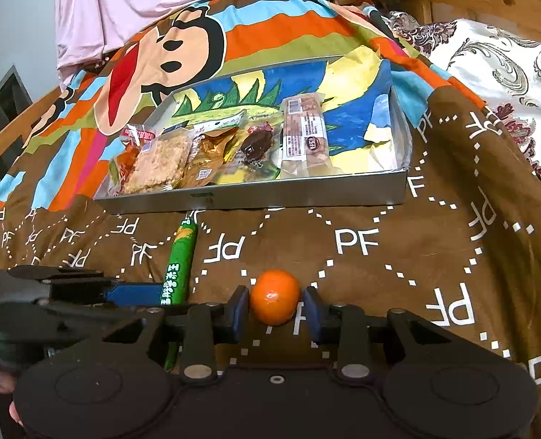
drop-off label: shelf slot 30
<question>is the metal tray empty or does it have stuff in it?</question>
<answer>it has several small packets sitting in it.</answer>
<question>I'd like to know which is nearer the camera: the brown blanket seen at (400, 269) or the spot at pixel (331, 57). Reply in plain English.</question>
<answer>It looks like the brown blanket seen at (400, 269) is nearer.</answer>
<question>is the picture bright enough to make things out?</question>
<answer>yes, it's well lit and things are easy to make out.</answer>
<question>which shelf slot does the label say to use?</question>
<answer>slot 30</answer>
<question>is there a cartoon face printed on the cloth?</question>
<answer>yes, near the top left</answer>
